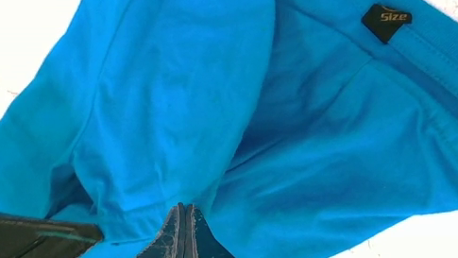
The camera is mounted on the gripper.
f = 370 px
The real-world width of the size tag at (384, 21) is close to 16 mm.
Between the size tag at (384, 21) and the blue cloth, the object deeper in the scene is the blue cloth.
